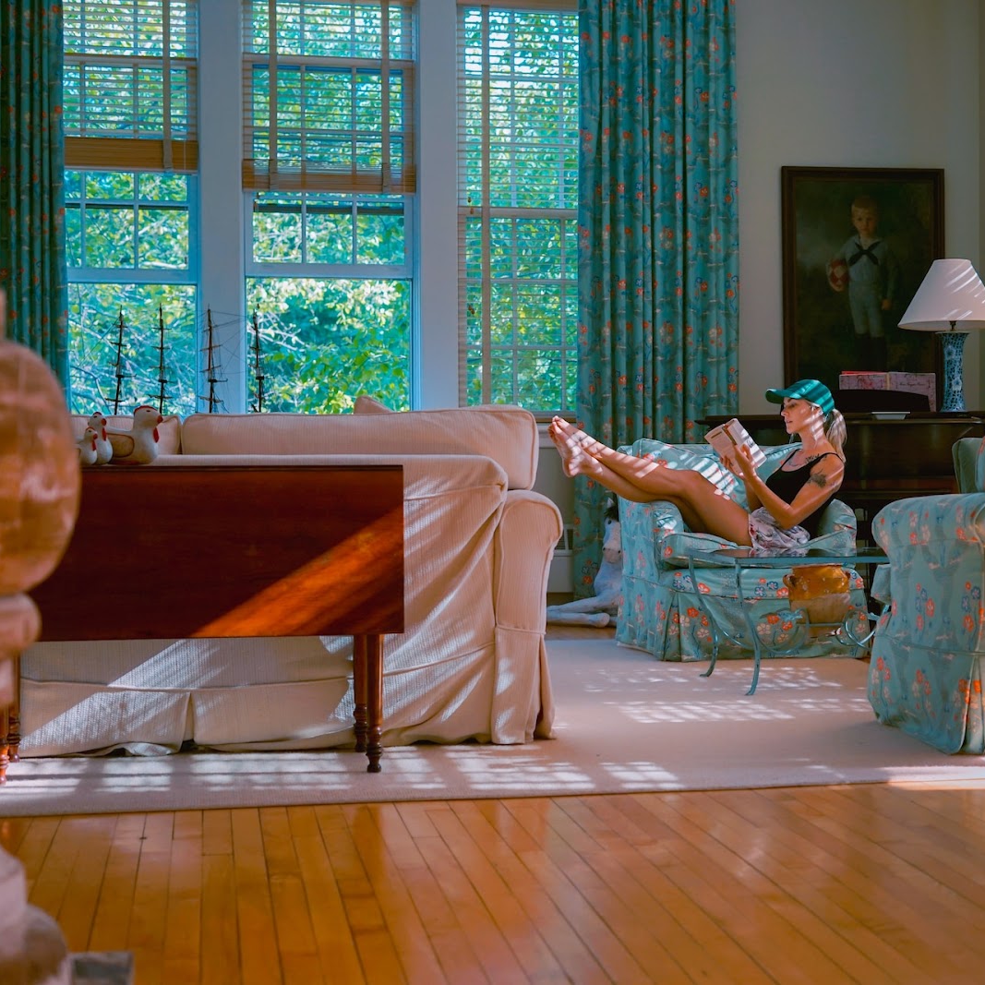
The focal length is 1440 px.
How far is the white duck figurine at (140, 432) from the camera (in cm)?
328.7
